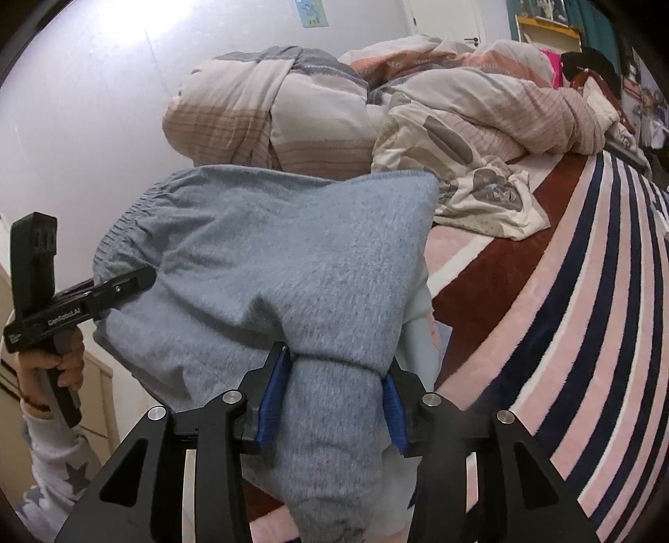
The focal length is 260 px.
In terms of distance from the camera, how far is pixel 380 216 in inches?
5.97

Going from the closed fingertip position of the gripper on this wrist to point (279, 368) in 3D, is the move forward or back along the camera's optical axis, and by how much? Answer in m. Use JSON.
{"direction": "back", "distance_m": 0.035}

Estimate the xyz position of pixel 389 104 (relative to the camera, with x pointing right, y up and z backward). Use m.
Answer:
(0.091, 0.268, -0.306)

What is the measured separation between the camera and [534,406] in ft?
0.522

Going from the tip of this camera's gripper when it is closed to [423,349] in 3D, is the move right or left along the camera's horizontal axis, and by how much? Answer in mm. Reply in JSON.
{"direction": "right", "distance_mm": 55}

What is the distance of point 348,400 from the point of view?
8.5 cm

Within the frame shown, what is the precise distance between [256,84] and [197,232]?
0.297 m

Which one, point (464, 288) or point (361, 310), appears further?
point (464, 288)

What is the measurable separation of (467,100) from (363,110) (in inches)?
9.84

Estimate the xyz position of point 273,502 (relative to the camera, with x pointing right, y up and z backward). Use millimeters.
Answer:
(-48, -191, -161)

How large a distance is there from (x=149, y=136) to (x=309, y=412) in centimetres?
196.3

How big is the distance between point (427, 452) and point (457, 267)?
0.271 meters

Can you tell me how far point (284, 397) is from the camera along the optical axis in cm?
9.6

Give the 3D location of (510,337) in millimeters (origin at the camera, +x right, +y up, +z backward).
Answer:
(185, -54, -211)

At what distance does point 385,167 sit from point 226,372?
0.965ft

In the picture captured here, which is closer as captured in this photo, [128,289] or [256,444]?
[256,444]

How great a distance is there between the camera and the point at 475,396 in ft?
0.612

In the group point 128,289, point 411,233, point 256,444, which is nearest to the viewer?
point 256,444

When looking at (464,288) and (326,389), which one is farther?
(464,288)

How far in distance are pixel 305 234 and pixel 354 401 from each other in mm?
116

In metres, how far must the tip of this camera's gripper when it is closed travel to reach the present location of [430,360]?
0.060

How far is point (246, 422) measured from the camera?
6.7cm

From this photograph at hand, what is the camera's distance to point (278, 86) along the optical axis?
313 millimetres

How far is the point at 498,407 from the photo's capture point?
17.2 centimetres

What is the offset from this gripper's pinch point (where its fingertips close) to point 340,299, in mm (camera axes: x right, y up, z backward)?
(4, 31, 26)

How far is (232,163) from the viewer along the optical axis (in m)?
0.368

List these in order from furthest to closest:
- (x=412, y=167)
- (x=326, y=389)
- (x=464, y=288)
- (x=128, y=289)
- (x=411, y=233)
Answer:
(x=412, y=167)
(x=464, y=288)
(x=128, y=289)
(x=411, y=233)
(x=326, y=389)
